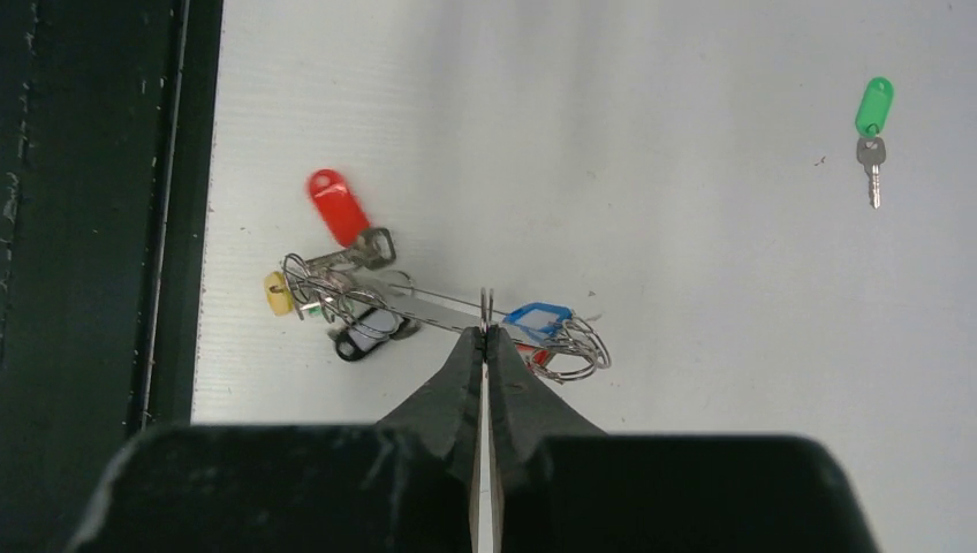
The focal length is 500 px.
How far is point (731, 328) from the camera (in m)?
0.344
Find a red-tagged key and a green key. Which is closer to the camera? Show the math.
Red-tagged key: at (331, 195), depth ≈ 28.8 cm
Green key: at (877, 100), depth ≈ 37.1 cm
Compare the depths: 28.8 < 37.1
Closer to the camera: red-tagged key
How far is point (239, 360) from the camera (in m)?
0.278
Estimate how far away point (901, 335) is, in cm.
37.5
